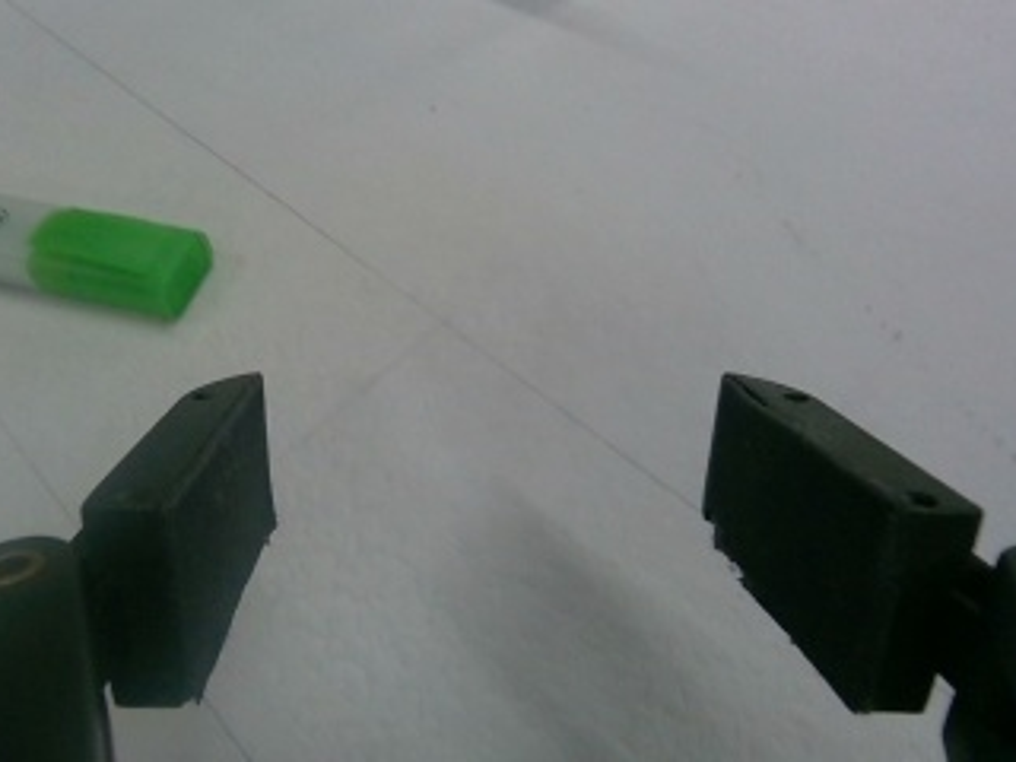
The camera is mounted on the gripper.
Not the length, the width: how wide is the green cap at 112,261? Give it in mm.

approx. 23 millimetres

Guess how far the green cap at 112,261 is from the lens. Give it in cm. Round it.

approx. 17 centimetres

